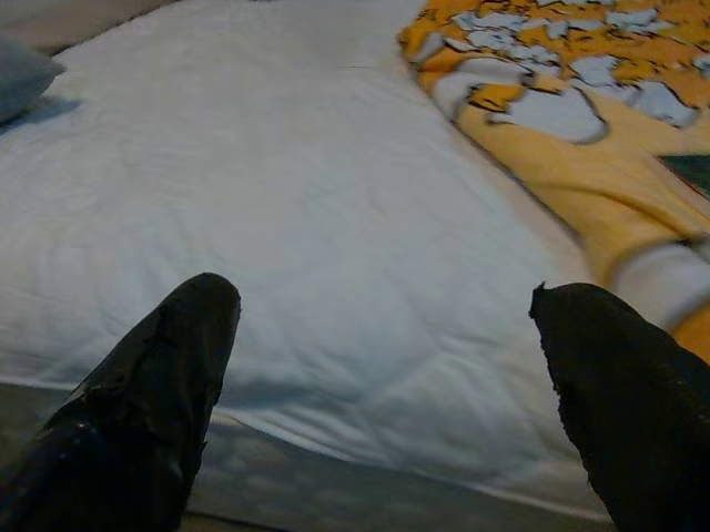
Who's farther from the camera here, the surface at 416,144 or the surface at 433,304? -> the surface at 416,144
Can you measure the surface at 305,183 to the surface at 265,447? Roughly is fine. -> ~0.26 m
Which is at a greater distance from the camera, the surface at 356,74 or the surface at 305,183? -> the surface at 356,74
Which of these is closer to the viewer: the surface at 190,287 or the surface at 265,447? -> the surface at 190,287
